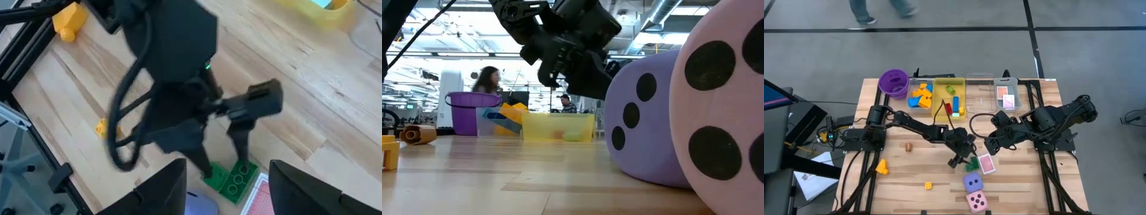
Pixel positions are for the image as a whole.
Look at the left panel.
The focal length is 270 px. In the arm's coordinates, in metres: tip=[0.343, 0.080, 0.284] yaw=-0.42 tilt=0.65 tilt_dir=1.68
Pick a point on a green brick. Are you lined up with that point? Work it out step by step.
Green brick: at (230, 179)
Going straight down, the gripper lands at: (286, 173)
Offset right in the picture ~ -0.078 m
Offset up in the picture ~ -0.007 m
Picture right, in the arm's axes = (cos(yaw), sin(yaw)) = (cos(-0.42), sin(-0.42)) = (0.913, -0.408)
Picture up, in the arm's axes = (-sin(yaw), cos(yaw)) = (0.408, 0.913)
Move = offset right * picture right + offset up * picture up = -0.078 * (0.913, -0.408) + (-0.007) * (0.408, 0.913) = (-0.074, 0.025) m
Goal = tip + move = (0.343, 0.080) + (-0.074, 0.025) = (0.269, 0.105) m
Distance to move = sqrt((-0.074)**2 + 0.025**2) = 0.078 m
Lined up (within 0.02 m)? 0.078 >= 0.02, so no
